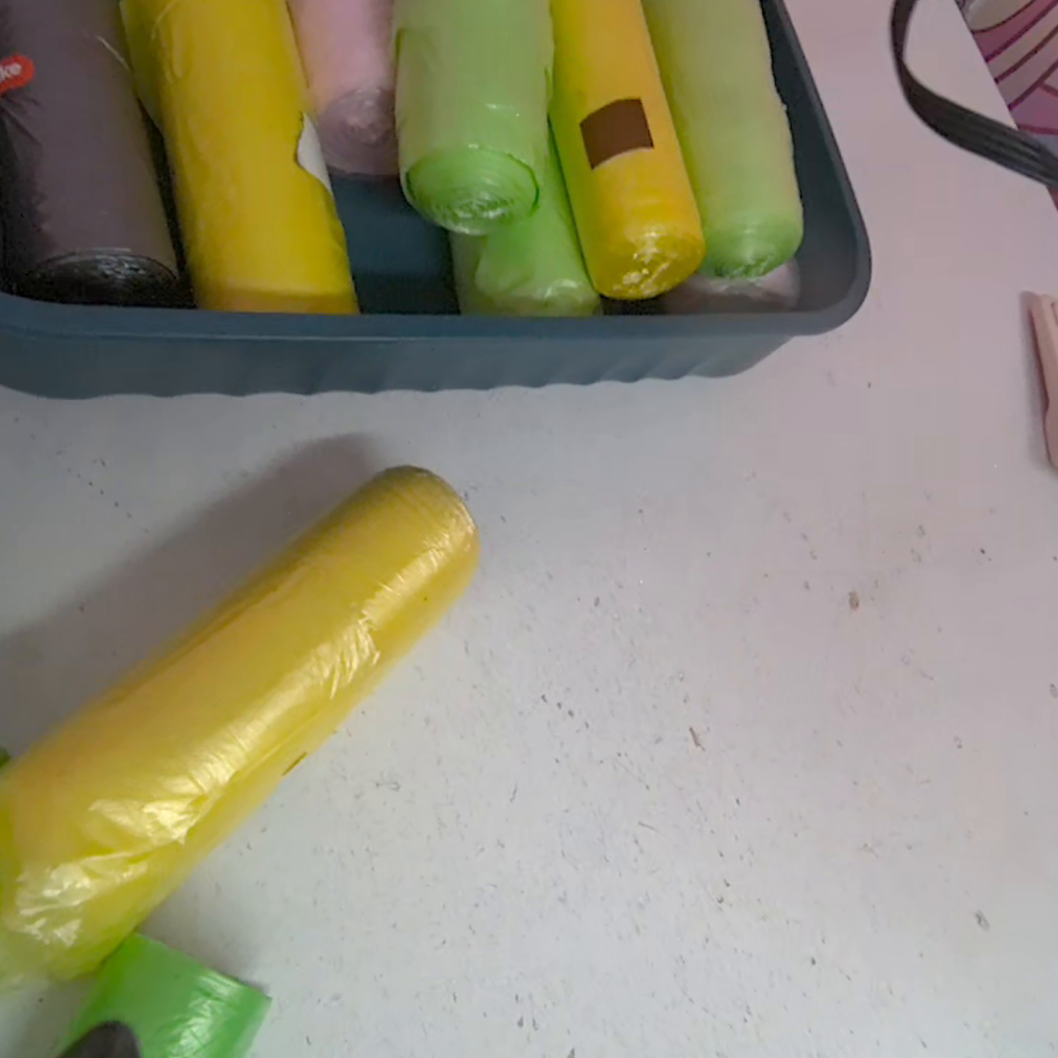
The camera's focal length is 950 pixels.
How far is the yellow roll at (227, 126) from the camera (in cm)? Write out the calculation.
Physical size ≈ 4.6 cm
Edge pixels: (164, 142), (304, 108)
Size in pixels = √((304 − 164)² + (142 − 108)²) = 144 px
Distance from the camera = focal length × physical size ÷ size in pixels = 950 × 4.6 ÷ 144 = 30.3 cm
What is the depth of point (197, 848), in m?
0.239
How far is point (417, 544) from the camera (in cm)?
28.8
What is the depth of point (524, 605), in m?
0.349
